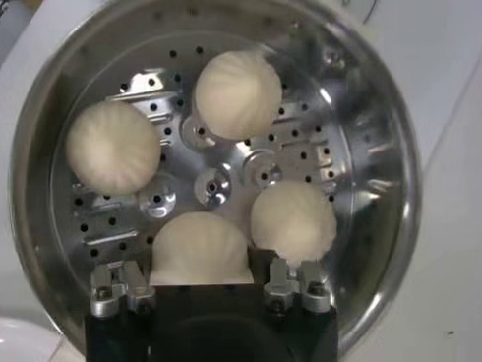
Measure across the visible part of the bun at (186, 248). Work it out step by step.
Real size: about 6.8 cm
Opposite edges: (153, 249), (247, 247)
Apparent size = sqrt((247 - 153)^2 + (249 - 247)^2) = 94 px
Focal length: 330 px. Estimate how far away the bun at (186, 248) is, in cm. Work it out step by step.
Distance from the camera = focal length * real size / apparent size = 330 * 6.8 / 94 = 23.9 cm
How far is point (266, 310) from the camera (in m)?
0.145
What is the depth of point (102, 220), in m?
0.282
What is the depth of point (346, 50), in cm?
25.8
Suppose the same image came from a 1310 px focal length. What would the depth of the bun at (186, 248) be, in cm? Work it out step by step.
Distance from the camera = focal length * real size / apparent size = 1310 * 6.8 / 94 = 94.8 cm
